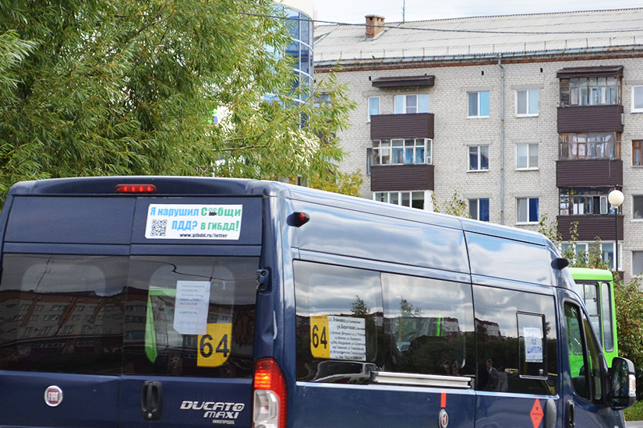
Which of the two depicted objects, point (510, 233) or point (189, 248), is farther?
point (510, 233)

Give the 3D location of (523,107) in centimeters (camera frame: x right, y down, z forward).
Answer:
(1021, -542, 7382)

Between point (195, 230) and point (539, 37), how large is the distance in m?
69.2

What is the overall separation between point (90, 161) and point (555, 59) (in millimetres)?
54601

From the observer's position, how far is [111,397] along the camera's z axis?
25.3ft

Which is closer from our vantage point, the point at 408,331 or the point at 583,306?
the point at 408,331

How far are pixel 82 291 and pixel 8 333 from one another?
0.52 m

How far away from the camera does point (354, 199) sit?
836cm

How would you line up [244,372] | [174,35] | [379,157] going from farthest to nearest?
[379,157] → [174,35] → [244,372]

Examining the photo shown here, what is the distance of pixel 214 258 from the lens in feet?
25.2

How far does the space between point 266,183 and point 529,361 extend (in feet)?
9.53

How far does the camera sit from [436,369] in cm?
874

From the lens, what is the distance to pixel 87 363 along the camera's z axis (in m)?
7.84

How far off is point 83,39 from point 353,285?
1476 cm

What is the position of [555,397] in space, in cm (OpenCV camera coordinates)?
(161, 126, 996)

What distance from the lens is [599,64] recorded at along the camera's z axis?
236ft

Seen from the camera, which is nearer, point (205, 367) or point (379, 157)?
point (205, 367)

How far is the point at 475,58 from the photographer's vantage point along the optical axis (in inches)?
2927

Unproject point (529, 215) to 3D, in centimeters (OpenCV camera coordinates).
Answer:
(1044, 10, 7304)

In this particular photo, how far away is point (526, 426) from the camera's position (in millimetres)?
9570

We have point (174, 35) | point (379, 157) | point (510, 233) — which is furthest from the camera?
point (379, 157)

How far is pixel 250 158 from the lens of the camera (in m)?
28.5

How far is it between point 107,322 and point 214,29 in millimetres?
16278
